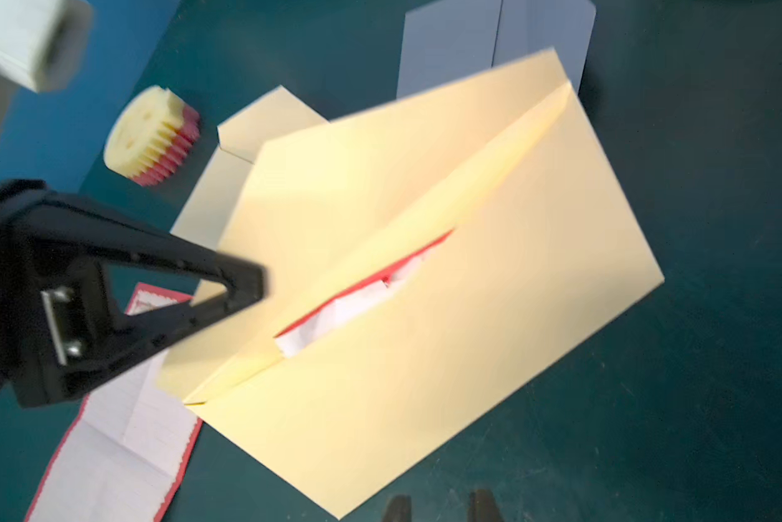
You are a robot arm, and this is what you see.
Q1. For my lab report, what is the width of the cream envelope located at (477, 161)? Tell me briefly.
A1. Side to side, the width of the cream envelope located at (477, 161) is about 20.4 cm.

